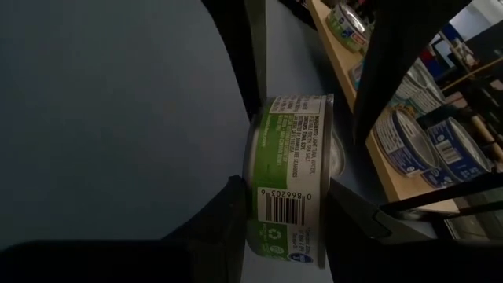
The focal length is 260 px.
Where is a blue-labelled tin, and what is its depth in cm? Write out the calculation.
Pixel: (407, 148)
Opposite edges: (386, 114), (421, 172)
Span in pixels = √((421 − 386)² + (172 − 114)²) = 68 px
Actual span ≈ 8.0 cm
Distance = focal length × actual span / span in pixels = 260 × 8.0 / 68 = 30.6 cm
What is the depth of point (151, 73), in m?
0.206
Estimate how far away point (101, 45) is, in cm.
19.0
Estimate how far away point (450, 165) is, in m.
0.330
